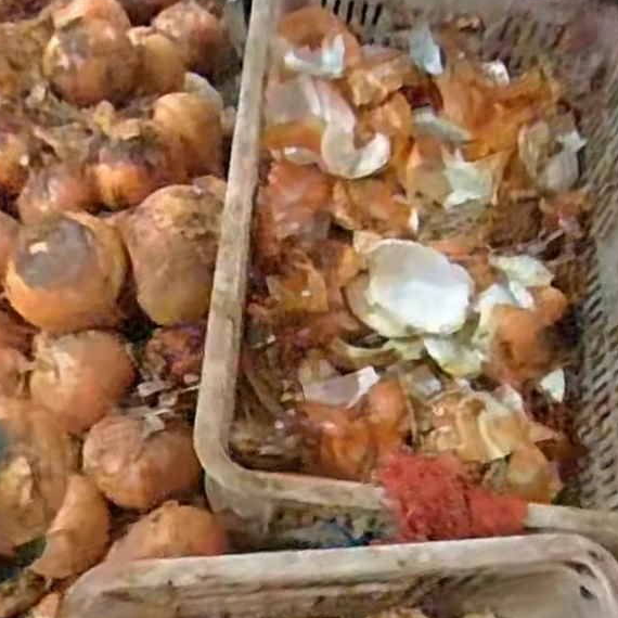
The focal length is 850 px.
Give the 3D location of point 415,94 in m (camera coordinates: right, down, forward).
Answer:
(0.102, -0.205, 0.852)

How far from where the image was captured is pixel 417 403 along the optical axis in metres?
0.769

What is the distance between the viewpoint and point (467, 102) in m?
0.877

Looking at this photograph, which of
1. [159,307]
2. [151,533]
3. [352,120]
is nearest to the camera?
[151,533]

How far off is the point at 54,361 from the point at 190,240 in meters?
0.156

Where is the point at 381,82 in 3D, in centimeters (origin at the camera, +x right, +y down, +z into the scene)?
(6.6, -21.0, 82.4)

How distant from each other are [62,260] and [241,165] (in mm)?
163

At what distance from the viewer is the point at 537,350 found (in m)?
0.778

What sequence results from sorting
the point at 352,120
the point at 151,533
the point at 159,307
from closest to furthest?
the point at 151,533
the point at 159,307
the point at 352,120

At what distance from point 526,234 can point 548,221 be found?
0.100ft

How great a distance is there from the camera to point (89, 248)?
27.25 inches

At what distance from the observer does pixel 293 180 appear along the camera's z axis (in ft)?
2.583

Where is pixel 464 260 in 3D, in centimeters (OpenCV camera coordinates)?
(13.2, -4.0, 73.9)

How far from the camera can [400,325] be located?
734 millimetres

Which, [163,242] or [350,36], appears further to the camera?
[350,36]

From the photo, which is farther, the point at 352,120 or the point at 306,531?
the point at 352,120

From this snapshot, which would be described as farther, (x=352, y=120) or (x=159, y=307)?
(x=352, y=120)

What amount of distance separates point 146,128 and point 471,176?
304 millimetres

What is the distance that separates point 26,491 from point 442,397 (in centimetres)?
41.3

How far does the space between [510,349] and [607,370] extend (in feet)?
0.381

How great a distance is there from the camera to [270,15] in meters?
0.822

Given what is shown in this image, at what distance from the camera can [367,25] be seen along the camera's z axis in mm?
867

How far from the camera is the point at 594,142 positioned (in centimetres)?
88.8
